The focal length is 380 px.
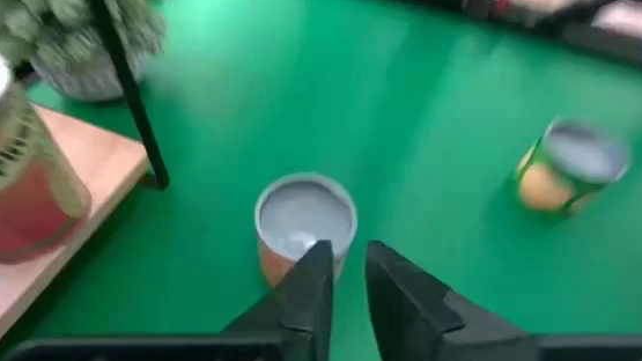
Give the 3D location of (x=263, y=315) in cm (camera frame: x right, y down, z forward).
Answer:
(-1.0, 2.3, 6.3)

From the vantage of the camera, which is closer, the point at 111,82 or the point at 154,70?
the point at 111,82

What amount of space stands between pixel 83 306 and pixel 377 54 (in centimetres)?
38.8

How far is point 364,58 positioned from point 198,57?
0.190 meters

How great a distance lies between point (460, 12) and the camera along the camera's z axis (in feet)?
1.761

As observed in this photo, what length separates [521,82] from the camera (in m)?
0.459

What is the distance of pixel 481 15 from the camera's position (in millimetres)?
533

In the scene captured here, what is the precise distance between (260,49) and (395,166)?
0.217m

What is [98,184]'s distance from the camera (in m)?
0.241

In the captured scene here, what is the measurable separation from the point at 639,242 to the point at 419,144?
20.3 centimetres

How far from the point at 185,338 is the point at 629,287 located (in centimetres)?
36.7

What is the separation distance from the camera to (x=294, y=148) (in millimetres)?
344

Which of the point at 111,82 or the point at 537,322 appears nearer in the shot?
the point at 537,322

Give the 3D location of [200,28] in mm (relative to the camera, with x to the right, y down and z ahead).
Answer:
(-145, -183, 452)

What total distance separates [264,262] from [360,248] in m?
0.079

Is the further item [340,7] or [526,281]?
[340,7]

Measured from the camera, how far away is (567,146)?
0.305 metres

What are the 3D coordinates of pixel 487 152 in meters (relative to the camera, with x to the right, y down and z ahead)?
(0.163, -0.028, 0.370)

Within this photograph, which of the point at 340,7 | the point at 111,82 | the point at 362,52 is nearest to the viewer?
the point at 111,82

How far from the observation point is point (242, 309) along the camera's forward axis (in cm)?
24.5

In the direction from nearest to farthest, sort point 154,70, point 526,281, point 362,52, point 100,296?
point 100,296 < point 526,281 < point 154,70 < point 362,52

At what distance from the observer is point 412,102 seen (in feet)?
1.344

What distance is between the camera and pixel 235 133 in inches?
13.69
